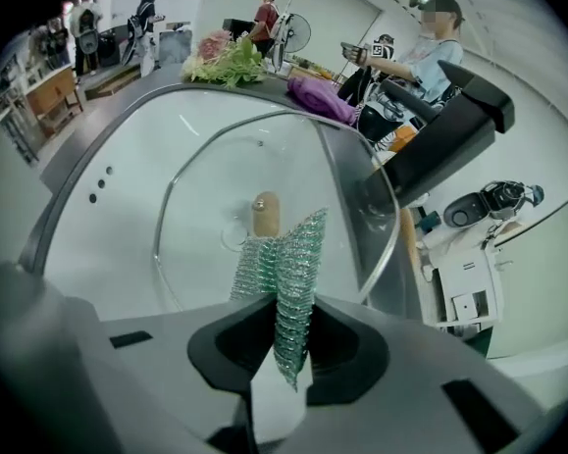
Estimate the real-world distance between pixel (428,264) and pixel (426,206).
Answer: approximately 103.6 centimeters
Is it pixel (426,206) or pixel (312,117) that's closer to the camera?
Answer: pixel (312,117)
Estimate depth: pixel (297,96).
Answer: approximately 24.7 centimeters
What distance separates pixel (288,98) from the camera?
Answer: approximately 24.1 centimeters
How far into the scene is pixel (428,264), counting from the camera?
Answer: approximately 132.1 centimeters
